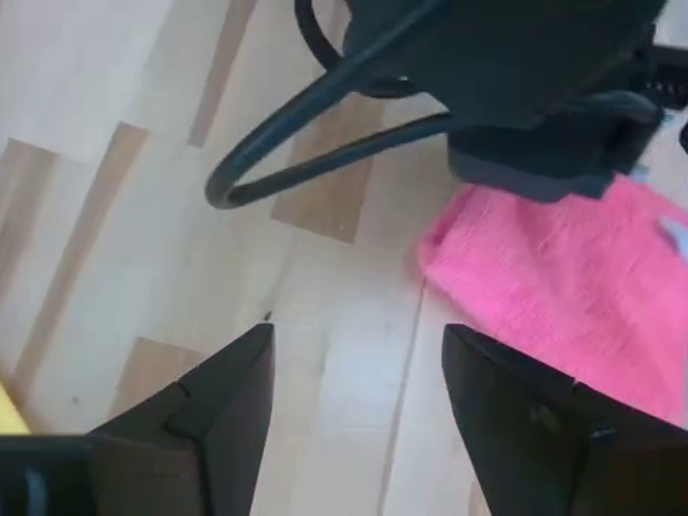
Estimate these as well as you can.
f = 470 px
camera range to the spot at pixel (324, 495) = 21.4 centimetres
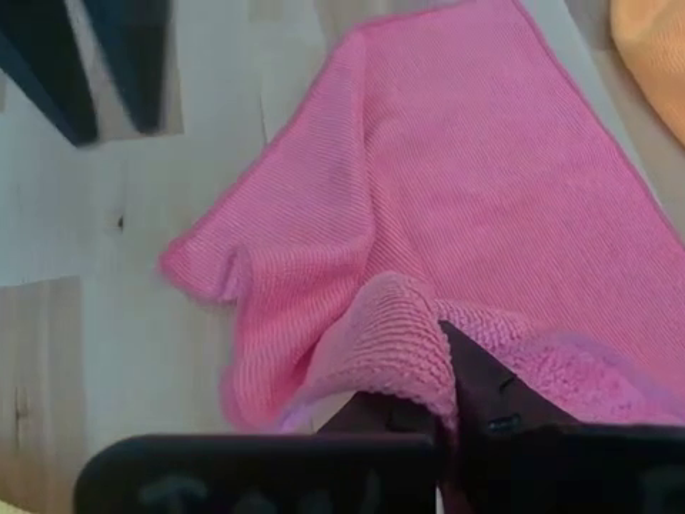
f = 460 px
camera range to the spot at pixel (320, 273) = 21.6 centimetres
